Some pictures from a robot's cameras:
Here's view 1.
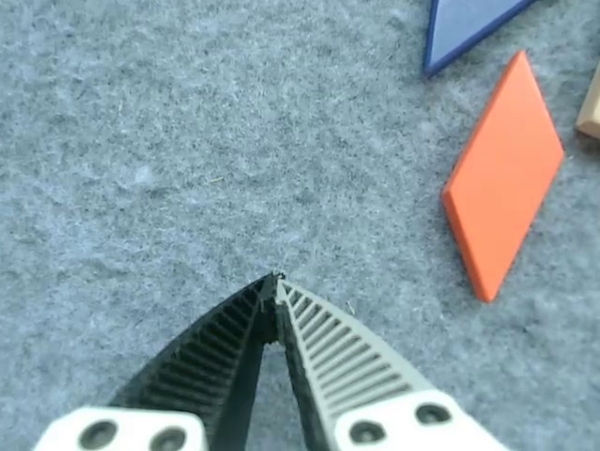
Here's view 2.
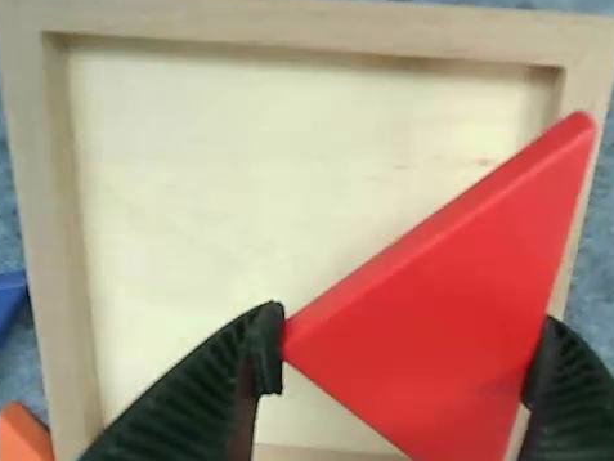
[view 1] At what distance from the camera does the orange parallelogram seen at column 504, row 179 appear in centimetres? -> 12 cm
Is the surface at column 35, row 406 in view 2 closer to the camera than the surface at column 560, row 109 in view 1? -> No
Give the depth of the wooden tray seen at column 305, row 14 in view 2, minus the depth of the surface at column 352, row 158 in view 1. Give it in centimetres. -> -2 cm
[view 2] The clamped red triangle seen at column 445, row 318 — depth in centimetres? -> 11 cm
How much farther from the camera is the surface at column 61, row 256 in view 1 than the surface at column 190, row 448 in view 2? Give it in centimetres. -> 5 cm
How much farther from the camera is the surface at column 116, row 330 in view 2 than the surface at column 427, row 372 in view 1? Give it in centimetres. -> 2 cm
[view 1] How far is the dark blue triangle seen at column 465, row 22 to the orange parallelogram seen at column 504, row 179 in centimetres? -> 5 cm
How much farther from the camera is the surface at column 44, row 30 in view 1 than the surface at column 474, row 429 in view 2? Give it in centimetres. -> 2 cm
